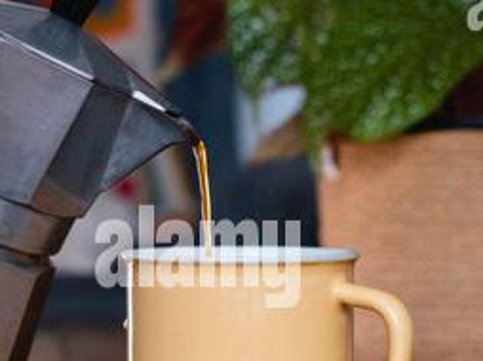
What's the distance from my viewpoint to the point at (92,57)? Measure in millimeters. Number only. 794
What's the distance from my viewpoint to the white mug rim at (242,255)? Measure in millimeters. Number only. 800
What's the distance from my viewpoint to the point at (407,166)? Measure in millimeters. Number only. 1059
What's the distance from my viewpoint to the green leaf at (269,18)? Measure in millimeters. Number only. 1083
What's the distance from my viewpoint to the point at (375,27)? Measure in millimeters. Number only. 1004
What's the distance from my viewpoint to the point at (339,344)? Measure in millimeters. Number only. 773
